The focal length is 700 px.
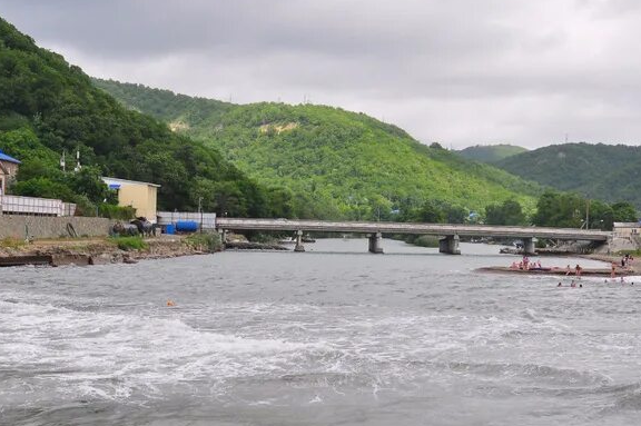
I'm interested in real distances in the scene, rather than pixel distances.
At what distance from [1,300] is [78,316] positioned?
6.27 meters

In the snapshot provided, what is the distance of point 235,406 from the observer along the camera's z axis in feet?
42.4

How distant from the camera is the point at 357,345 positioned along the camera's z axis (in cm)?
2023

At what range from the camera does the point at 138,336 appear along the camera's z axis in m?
21.2

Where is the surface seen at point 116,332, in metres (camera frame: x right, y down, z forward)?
(-6.31, 3.71, 22.07)

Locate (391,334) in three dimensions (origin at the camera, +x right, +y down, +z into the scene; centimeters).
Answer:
(233, 400, 2287)

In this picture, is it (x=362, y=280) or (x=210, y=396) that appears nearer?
(x=210, y=396)

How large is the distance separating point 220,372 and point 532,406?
697 cm

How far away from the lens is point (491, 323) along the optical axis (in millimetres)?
26475

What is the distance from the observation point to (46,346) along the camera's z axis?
18944 mm

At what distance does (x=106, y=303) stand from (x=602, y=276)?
4682cm

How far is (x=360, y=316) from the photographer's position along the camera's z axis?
91.8 ft

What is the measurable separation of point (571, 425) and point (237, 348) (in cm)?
989

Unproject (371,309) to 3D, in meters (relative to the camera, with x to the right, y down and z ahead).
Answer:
(2.25, 4.29, 30.78)

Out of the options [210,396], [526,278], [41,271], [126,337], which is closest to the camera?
[210,396]

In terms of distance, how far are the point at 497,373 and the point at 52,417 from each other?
32.4 ft

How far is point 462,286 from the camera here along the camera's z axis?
47.9m

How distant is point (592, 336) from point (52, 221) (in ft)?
202

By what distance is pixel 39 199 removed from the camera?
73.9 metres

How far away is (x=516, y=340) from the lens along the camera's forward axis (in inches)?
858

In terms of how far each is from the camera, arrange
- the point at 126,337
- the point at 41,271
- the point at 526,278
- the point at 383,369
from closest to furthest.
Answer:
1. the point at 383,369
2. the point at 126,337
3. the point at 41,271
4. the point at 526,278

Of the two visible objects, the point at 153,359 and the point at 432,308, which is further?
the point at 432,308

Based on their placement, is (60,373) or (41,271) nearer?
(60,373)
